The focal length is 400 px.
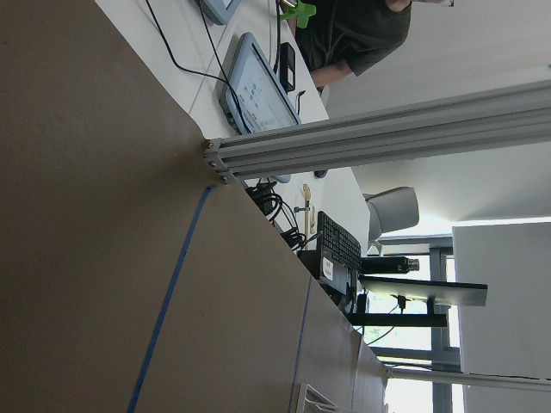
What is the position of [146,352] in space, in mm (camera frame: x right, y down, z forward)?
(-140, 156, 435)

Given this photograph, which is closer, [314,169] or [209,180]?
[314,169]

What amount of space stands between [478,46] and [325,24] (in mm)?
1433

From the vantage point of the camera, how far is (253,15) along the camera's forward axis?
0.955m

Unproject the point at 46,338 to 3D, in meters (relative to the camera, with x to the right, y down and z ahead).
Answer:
(-0.193, 0.109, 0.336)

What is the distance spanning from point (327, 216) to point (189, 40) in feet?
2.356

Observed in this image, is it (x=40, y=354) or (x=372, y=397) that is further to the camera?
(x=372, y=397)

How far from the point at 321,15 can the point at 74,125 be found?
4.321 feet

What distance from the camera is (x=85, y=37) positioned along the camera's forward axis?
0.394 m

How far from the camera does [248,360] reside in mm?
619

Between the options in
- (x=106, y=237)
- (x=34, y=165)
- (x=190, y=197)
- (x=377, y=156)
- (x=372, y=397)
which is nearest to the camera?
(x=34, y=165)

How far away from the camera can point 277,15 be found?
41.98 inches

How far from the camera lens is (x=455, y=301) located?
1201 mm

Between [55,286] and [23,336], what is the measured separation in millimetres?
46

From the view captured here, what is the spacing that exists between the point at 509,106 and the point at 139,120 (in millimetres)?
384

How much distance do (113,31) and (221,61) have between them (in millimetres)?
403

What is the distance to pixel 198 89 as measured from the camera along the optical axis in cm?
73.1

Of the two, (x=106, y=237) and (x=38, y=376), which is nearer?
(x=38, y=376)

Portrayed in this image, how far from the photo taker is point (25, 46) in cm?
33.8

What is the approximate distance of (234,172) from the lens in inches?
22.41

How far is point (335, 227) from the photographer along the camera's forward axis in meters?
1.329

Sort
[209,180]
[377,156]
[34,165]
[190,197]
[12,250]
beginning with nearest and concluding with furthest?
[12,250], [34,165], [377,156], [190,197], [209,180]

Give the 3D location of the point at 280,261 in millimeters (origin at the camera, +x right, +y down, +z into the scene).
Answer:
(8, 97, 744)
